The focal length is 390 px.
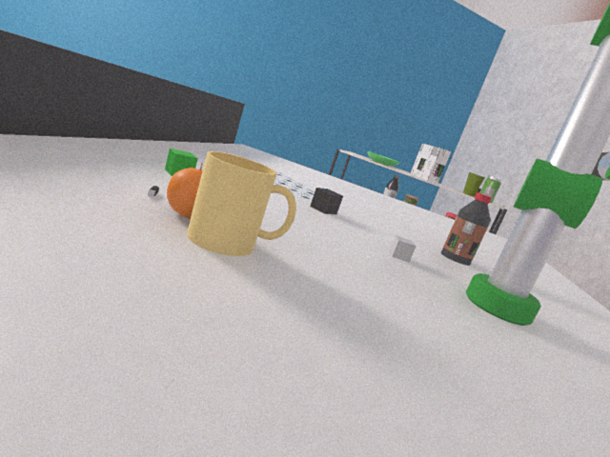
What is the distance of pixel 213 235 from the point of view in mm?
437

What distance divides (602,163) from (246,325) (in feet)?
2.559

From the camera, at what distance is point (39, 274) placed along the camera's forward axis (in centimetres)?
29.6

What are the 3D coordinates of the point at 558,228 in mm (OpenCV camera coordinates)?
(339, 1, 521)

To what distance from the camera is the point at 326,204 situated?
0.814m

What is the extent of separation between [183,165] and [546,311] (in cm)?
68.1

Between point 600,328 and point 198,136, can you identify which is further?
point 198,136

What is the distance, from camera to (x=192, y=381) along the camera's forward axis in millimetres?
242

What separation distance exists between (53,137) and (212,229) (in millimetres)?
469

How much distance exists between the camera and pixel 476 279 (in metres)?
0.574

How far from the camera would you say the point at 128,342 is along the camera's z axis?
257 millimetres

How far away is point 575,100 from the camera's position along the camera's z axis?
21.07 inches

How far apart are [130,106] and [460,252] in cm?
82.0

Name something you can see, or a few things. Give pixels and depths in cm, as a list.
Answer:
- cube (326, 201): 81.4 cm
- mug (234, 205): 42.8 cm
- bottle (468, 230): 77.0 cm
- block (402, 248): 66.3 cm

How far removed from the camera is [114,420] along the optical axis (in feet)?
0.652

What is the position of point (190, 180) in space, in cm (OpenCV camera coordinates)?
(-14.5, -6.1, 49.2)

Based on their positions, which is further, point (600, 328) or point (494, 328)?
point (600, 328)

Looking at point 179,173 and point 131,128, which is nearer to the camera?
point 179,173
